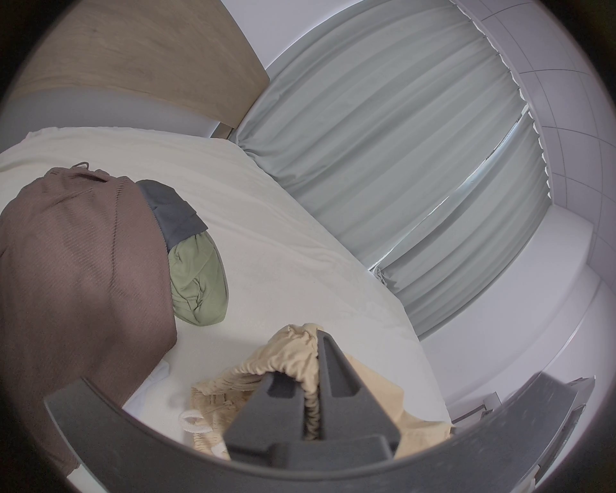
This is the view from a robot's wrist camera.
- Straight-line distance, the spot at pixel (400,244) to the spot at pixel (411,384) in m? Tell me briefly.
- roughly 0.997 metres
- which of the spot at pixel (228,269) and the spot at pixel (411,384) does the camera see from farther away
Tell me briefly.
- the spot at pixel (411,384)
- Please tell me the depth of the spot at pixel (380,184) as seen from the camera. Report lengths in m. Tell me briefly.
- Somewhere near 1.023 metres.
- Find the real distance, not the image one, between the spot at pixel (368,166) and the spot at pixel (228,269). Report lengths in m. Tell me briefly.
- About 1.043 metres apart.
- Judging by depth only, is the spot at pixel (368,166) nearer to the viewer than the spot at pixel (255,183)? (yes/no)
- no
